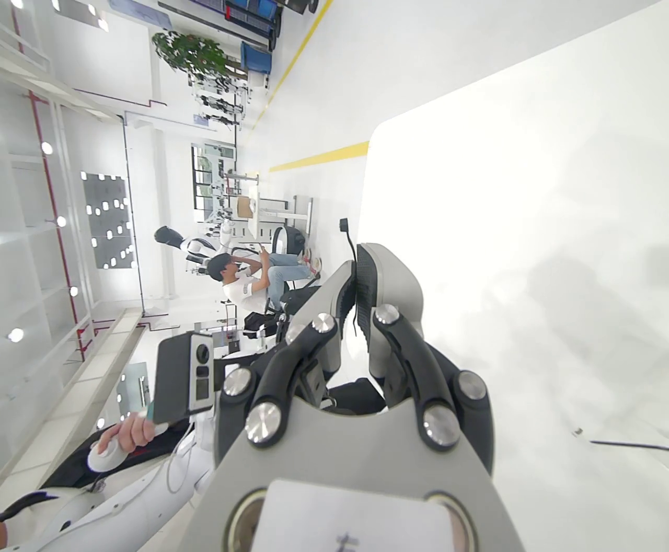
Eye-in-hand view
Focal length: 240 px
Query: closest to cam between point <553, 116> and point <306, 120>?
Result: point <553, 116>
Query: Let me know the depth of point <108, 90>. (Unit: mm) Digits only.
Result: 4692
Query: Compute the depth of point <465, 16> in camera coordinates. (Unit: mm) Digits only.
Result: 1086
